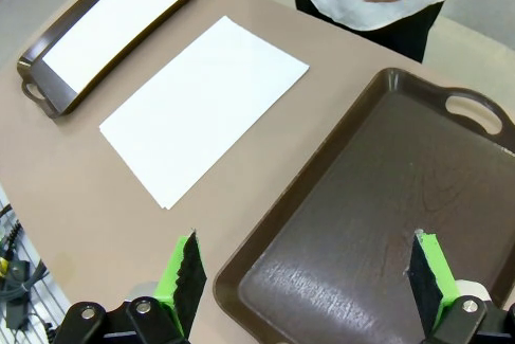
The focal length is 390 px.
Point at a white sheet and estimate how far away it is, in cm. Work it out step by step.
Position in the image: (177, 126)
Opposite edges: (131, 170), (261, 40)
Apparent span = sqrt((261 - 131)^2 + (170 - 40)^2) = 184 px
True span: about 30.8 cm
Depth = focal length * true span / apparent span = 390 * 30.8 / 184 = 65.3 cm
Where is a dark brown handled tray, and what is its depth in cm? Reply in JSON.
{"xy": [315, 283], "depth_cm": 42.5}
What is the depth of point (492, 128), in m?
0.456
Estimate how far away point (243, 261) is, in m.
0.455
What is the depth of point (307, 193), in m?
0.485
